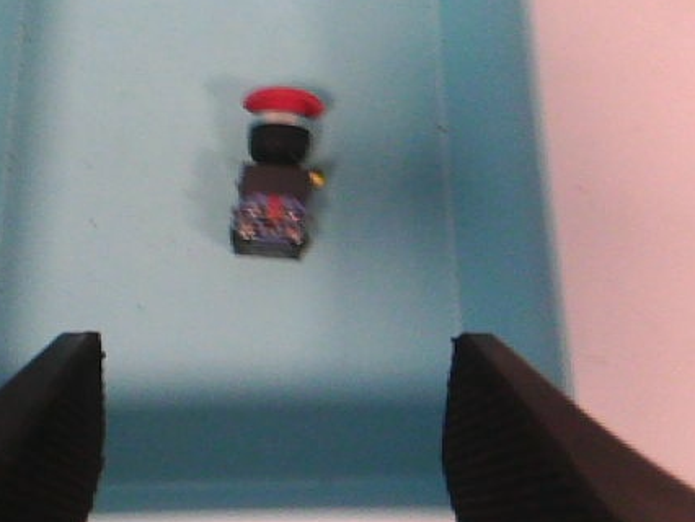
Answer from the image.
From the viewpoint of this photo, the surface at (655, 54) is 43.5 centimeters away.
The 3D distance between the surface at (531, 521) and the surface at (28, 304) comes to 31.6 centimeters.
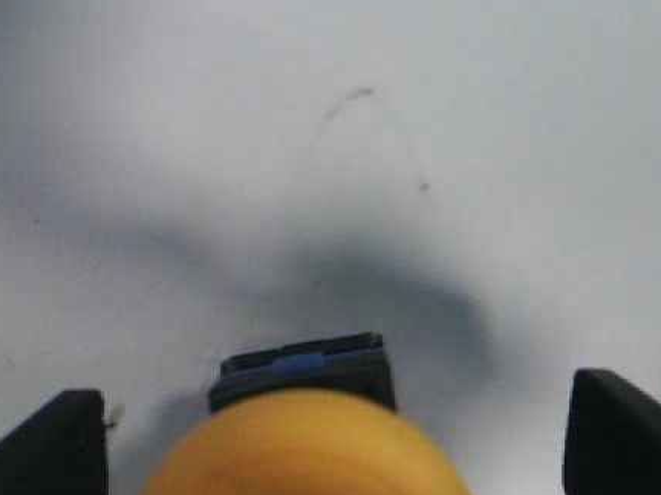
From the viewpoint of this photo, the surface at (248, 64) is 15.7 centimeters away.
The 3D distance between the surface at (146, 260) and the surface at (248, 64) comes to 4.6 centimeters.
